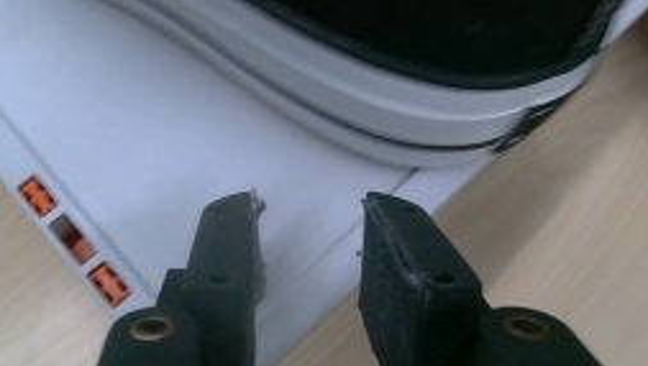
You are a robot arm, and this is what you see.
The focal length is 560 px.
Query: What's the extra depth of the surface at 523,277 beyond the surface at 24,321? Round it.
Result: 5 centimetres
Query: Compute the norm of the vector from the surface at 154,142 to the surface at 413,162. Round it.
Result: 6 centimetres
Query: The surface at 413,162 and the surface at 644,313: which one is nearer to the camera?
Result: the surface at 413,162
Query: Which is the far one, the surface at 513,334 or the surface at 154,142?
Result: the surface at 154,142
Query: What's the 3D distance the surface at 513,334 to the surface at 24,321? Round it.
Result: 26 centimetres
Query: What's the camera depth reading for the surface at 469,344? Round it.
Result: 8 centimetres
